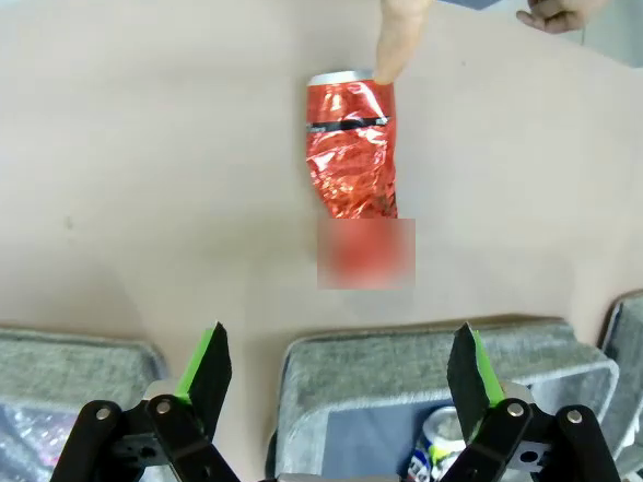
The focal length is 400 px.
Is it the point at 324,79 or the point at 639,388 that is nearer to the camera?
the point at 324,79

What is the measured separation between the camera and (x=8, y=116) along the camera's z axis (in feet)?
0.701

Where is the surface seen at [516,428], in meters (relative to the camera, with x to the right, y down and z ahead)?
(0.049, 0.047, 0.083)

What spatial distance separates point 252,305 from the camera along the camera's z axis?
278 mm

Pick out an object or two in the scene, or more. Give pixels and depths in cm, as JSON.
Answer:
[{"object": "crushed red can", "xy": [350, 145], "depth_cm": 22.3}]

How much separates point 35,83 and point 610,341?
57.4cm

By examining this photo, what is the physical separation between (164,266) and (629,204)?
1.410 ft

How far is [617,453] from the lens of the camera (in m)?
0.294

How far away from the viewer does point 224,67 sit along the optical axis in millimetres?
236

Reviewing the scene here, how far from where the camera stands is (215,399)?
4.66 inches

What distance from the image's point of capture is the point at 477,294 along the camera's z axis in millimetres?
308

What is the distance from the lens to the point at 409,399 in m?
0.222

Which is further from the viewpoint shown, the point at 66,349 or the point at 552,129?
the point at 552,129

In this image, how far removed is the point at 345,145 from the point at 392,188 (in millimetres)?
41

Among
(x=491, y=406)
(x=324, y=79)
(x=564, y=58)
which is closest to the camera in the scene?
(x=491, y=406)

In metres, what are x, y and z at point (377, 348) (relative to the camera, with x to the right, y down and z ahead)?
(0.041, 0.077, 0.278)

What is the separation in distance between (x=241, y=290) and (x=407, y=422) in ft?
0.627

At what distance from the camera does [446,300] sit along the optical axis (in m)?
0.304
